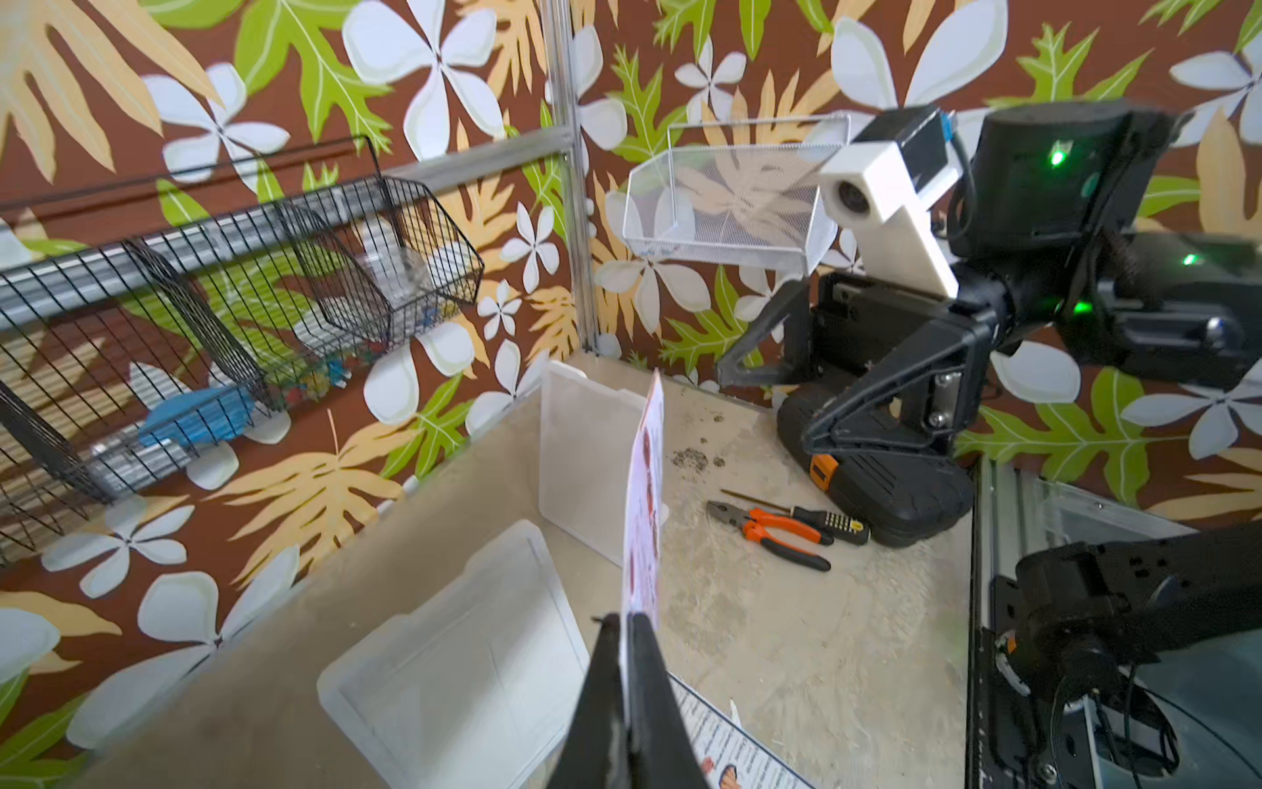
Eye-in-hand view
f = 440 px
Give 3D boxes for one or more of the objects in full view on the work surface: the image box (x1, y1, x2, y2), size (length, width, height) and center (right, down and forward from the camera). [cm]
orange-handled pliers: [707, 500, 831, 571], [15.6, 5.0, 1.9], [17.4, 17.1, 58.4] cm

